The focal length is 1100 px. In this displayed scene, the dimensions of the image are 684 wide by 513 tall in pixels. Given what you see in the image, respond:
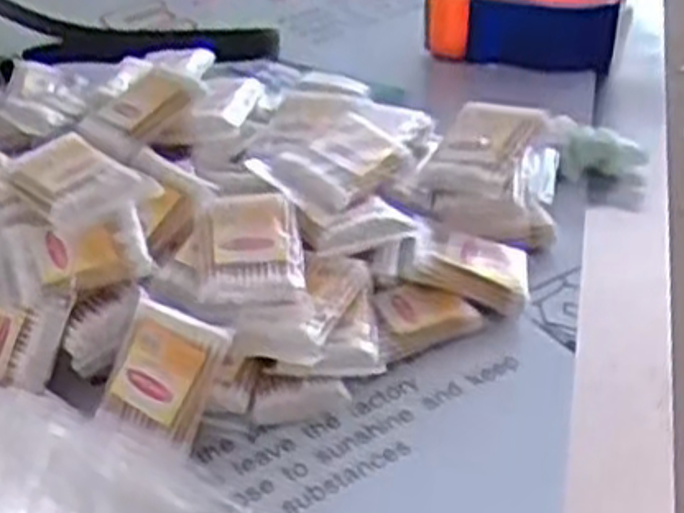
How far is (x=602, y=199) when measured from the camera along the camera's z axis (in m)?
0.774

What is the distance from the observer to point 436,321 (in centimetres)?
64.3

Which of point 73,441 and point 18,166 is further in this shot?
point 18,166

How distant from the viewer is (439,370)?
628mm

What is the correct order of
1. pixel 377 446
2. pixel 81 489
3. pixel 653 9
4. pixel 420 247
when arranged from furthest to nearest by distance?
pixel 653 9, pixel 420 247, pixel 377 446, pixel 81 489

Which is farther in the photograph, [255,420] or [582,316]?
[582,316]

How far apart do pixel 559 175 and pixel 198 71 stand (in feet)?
0.953

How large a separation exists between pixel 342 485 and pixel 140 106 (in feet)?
0.909

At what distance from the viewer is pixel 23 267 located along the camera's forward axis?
59.9cm

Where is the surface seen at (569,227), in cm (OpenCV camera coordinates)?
(14.7, -1.9, 73.0)

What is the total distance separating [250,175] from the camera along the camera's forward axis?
0.659 m

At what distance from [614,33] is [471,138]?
0.867ft

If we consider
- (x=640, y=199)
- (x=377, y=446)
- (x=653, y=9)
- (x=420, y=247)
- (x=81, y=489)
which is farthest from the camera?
(x=653, y=9)

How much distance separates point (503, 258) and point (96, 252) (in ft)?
0.807

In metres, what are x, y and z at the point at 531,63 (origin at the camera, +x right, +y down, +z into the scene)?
(0.156, -0.159, 0.924)

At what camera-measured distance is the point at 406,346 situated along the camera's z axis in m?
0.636

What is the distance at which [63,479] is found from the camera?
0.536m

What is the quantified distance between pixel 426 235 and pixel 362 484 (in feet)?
0.531

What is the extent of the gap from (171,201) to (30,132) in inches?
5.92

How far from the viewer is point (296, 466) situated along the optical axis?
0.584 m

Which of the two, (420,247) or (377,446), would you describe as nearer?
(377,446)

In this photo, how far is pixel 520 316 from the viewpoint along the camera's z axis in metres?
0.659

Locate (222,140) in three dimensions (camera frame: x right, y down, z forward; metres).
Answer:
(-0.076, -0.074, 0.701)
